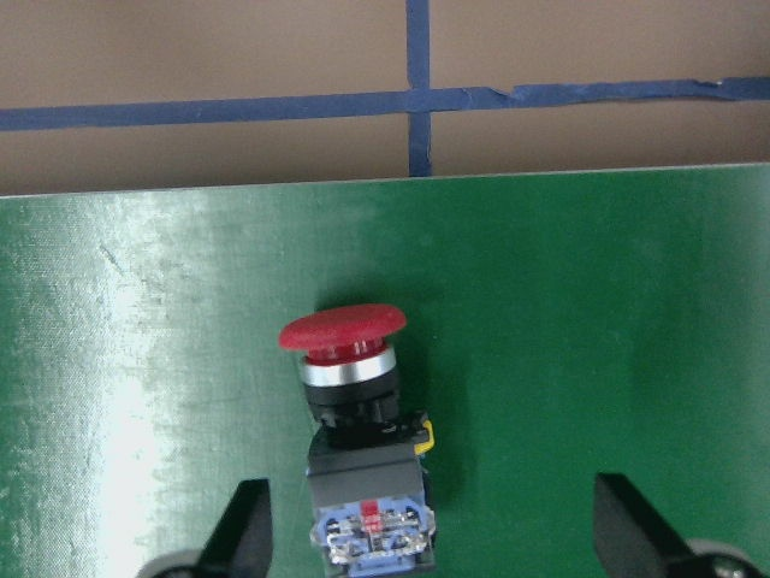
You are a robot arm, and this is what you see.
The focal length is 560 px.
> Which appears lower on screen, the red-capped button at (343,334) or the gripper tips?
The gripper tips.
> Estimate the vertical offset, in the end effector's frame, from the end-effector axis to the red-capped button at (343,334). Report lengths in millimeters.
Up: 44 millimeters.
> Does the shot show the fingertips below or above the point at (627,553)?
Above.
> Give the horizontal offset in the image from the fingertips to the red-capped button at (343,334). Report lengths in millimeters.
Left: 25 millimeters.
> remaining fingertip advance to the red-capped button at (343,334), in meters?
0.010 meters.
